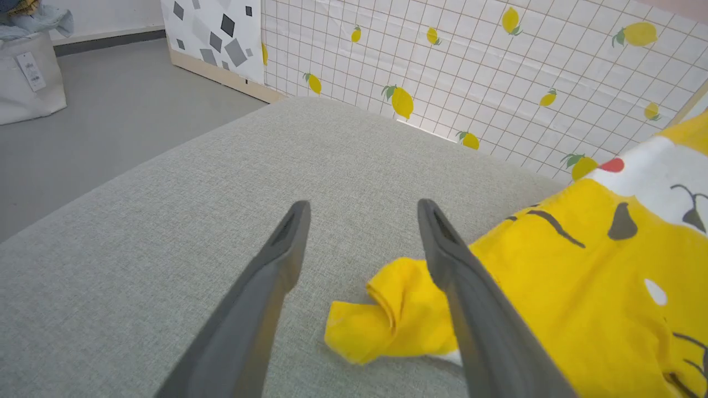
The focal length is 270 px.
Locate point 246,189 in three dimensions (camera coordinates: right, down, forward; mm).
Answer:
(-99, 0, 253)

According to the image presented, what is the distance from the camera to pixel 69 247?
0.190 meters

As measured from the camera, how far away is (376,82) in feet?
2.961

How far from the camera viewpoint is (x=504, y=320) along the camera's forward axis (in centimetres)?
6.0

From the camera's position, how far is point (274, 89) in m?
1.093

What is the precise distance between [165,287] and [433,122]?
0.866 meters

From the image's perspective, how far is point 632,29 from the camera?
0.582 meters

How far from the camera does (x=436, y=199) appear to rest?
10.80 inches

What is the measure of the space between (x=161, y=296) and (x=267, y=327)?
142 millimetres

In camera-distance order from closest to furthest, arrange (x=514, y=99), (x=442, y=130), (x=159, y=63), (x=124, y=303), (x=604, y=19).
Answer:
(x=124, y=303), (x=604, y=19), (x=514, y=99), (x=442, y=130), (x=159, y=63)

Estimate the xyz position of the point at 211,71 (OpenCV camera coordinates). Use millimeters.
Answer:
(-628, -521, 1181)

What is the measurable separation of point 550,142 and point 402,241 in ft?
2.594

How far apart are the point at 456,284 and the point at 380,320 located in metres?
0.091

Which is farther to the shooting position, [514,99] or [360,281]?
[514,99]

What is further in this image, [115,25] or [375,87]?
[115,25]

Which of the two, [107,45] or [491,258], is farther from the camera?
[107,45]

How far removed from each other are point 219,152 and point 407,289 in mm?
247

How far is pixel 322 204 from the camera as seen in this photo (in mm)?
248

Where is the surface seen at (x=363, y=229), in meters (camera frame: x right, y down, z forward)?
(0.009, 0.034, 0.230)

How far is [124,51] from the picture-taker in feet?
4.402

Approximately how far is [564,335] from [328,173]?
22.9 centimetres

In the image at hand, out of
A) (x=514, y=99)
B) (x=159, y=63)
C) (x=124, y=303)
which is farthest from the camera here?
(x=159, y=63)

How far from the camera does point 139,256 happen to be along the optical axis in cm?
18.9
